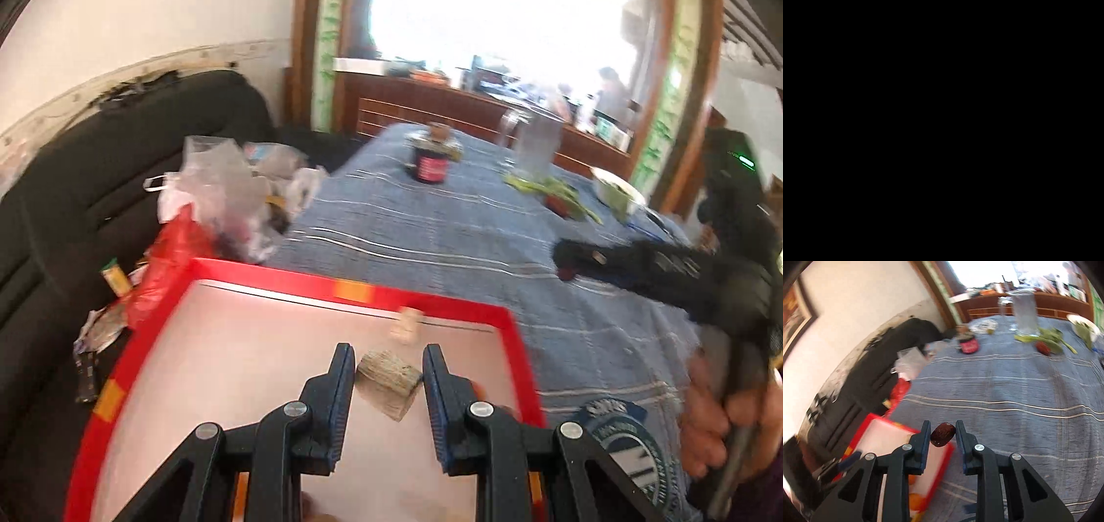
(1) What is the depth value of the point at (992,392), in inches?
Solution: Approximately 9.1 inches.
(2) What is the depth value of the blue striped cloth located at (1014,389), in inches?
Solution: Approximately 8.3 inches.
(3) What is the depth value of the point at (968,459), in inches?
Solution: Approximately 2.8 inches.
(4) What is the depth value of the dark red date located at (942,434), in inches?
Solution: Approximately 4.6 inches.
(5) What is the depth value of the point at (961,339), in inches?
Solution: Approximately 13.1 inches.
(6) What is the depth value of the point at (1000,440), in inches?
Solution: Approximately 6.5 inches.
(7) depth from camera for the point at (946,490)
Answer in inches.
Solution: The point at (946,490) sits about 5.7 inches away.
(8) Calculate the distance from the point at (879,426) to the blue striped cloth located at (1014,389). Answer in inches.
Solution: Roughly 13.1 inches.
